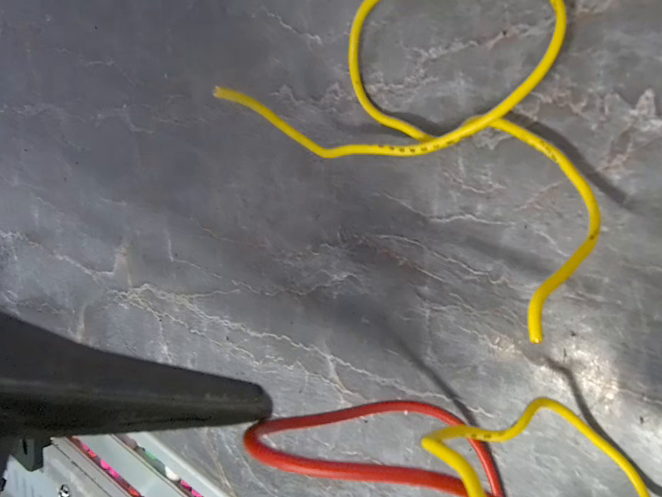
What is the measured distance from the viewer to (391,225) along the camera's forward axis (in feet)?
0.563

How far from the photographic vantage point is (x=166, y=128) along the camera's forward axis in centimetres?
25.1

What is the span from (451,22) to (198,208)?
13.7 centimetres

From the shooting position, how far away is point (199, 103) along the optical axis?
232mm

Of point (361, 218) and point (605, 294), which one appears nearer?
point (605, 294)

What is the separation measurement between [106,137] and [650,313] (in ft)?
0.839

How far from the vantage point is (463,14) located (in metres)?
0.145

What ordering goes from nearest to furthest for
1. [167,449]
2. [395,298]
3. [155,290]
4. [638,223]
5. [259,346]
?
[638,223]
[395,298]
[259,346]
[155,290]
[167,449]

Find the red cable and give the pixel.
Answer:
(378,405)

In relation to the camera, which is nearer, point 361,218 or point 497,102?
point 497,102

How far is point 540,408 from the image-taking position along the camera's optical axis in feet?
0.459

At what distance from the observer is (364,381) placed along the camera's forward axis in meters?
0.189

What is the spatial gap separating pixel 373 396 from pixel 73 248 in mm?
205

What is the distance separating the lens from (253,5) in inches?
8.04

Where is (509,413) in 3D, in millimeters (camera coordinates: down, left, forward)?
(48, -55, 147)

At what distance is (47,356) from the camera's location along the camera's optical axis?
0.400ft

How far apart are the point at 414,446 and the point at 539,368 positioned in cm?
5.8

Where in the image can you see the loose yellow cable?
(597,224)

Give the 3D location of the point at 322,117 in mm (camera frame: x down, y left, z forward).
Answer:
(-42, 0, 187)
